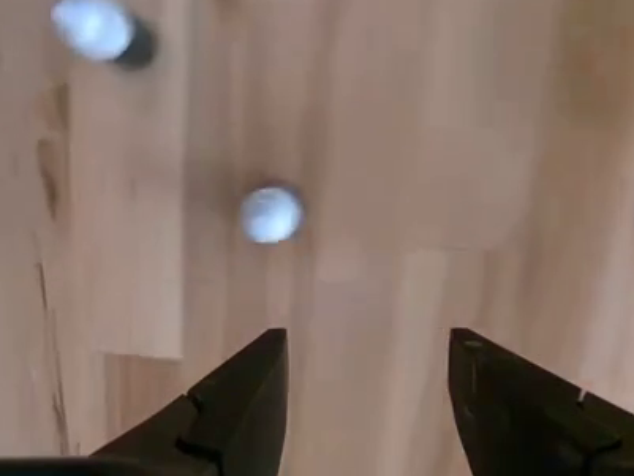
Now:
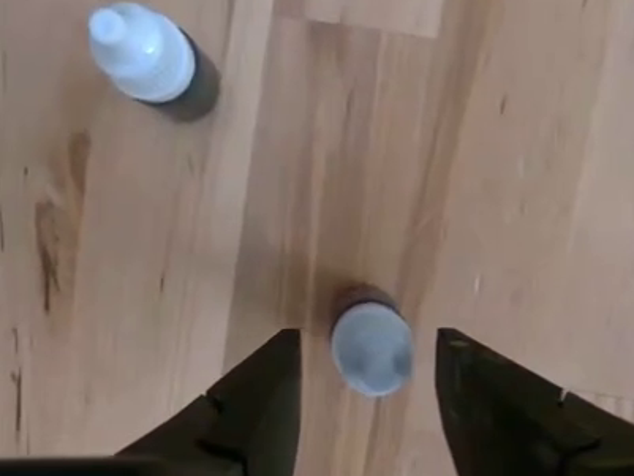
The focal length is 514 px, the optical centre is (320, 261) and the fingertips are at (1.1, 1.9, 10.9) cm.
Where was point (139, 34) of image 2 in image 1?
[87, 17]
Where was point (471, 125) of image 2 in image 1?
[342, 57]
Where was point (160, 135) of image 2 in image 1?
[115, 81]
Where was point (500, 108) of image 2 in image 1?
[362, 43]
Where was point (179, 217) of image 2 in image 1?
[137, 143]
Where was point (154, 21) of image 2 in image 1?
[96, 7]
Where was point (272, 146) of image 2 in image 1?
[199, 84]
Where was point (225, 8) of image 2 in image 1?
out of view
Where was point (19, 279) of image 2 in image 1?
[31, 194]
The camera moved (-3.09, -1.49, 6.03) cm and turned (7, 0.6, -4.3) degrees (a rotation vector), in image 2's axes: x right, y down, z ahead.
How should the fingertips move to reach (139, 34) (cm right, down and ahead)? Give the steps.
In image 1: (87, 17)
Lens distortion: small
Corrected for the turn = (87, 17) rotated by (-7, -0.6, 4.3) degrees = (108, 73)
Disparity in y = 73 - 34 = 39 px
Pixels from centre = 73 - 261 = -188 px
Depth = (focal length × move down - pixels from centre × move ahead) / disparity = (514 × (-1.49) - (-188) × 6.03) / 39 = (-765.86 - (-1133.64)) / 39 = 367.78 / 39 = 9.4 cm
Right of the camera = (x - centre x) × depth / focal length = (139 - 320) × 9.4 / 514 = -3.3 cm
Down from the camera = (y - centre y) × depth / focal length = (34 - 261) × 9.4 / 514 = -4.2 cm
From the fingertips = (right, down, depth) - fingertips = (-3.3, -4.2, 9.4) - (1.1, 1.9, 10.9) = (-4.4, -6.1, -1.5) cm
Between the fingers? no
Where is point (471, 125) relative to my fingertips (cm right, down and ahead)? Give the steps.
In image 1: (342, 57)
Lens distortion: small
Corrected for the turn = (342, 57) rotated by (-7, -0.6, 4.3) degrees = (348, 129)
Disparity in x = 348 - 471 = -123 px
Pixels from centre = 348 - 320 = 28 px
Depth = (focal length × move right - pixels from centre × move ahead) / disparity = (514 × (-3.09) - 28 × 6.03) / (-123) = (-1588.26 - 168.84) / (-123) = -1757.1 / (-123) = 14.3 cm
Right of the camera = (x - centre x) × depth / focal length = (471 - 320) × 14.3 / 514 = 4.2 cm
Down from the camera = (y - centre y) × depth / focal length = (125 - 261) × 14.3 / 514 = -3.8 cm
From the fingertips = (right, down, depth) - fingertips = (4.2, -3.8, 14.3) - (1.1, 1.9, 10.9) = (3.1, -5.7, 3.4) cm
Between the fingers? no
